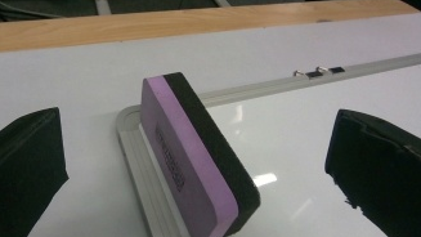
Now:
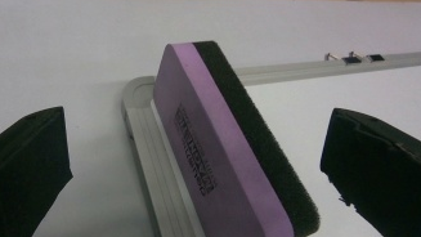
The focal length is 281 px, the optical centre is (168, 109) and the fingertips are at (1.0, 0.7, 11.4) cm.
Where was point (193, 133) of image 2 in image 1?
[167, 143]
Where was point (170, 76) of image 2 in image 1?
[148, 103]
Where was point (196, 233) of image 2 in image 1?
[177, 224]
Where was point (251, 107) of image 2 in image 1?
[208, 119]
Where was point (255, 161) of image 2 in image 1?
[209, 157]
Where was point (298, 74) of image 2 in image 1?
[265, 90]
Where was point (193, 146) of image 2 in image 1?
[168, 153]
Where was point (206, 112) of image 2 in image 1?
[172, 126]
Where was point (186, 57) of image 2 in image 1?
[157, 87]
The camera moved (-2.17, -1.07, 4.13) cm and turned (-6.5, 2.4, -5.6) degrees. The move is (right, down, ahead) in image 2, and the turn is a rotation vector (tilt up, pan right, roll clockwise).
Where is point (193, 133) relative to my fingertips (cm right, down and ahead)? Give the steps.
Same point in image 1: (167, 143)
Lens distortion: small
Corrected for the turn = (167, 143) rotated by (6.5, -2.4, 5.6) degrees = (154, 110)
Parallax in x = 154 - 193 = -39 px
Pixels from centre = 154 - 168 = -14 px
Depth = (focal length * move right - pixels from centre * move ahead) / parallax = (281 * (-2.17) - (-14) * 4.13) / (-39) = (-609.77 - (-57.82)) / (-39) = -551.95 / (-39) = 14.2 cm
Right of the camera = (x - centre x) * depth / focal length = (193 - 168) * 14.2 / 281 = 1.3 cm
Down from the camera = (y - centre y) * depth / focal length = (133 - 109) * 14.2 / 281 = 1.2 cm
From the fingertips = (right, down, depth) - fingertips = (1.3, 1.2, 14.2) - (1.0, 0.7, 11.4) = (0.3, 0.5, 2.8) cm
Between the fingers? no
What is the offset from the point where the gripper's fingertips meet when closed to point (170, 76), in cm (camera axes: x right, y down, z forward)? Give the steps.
Same point in image 1: (148, 103)
Lens distortion: small
Corrected for the turn = (148, 103) rotated by (6.5, -2.4, 5.6) degrees = (138, 68)
Parallax in x = 138 - 170 = -32 px
Pixels from centre = 138 - 168 = -30 px
Depth = (focal length * move right - pixels from centre * move ahead) / parallax = (281 * (-2.17) - (-30) * 4.13) / (-32) = (-609.77 - (-123.9)) / (-32) = -485.87 / (-32) = 15.2 cm
Right of the camera = (x - centre x) * depth / focal length = (170 - 168) * 15.2 / 281 = 0.1 cm
Down from the camera = (y - centre y) * depth / focal length = (76 - 109) * 15.2 / 281 = -1.8 cm
From the fingertips = (right, down, depth) - fingertips = (0.1, -1.8, 15.2) - (1.0, 0.7, 11.4) = (-0.9, -2.5, 3.8) cm
Between the fingers? no
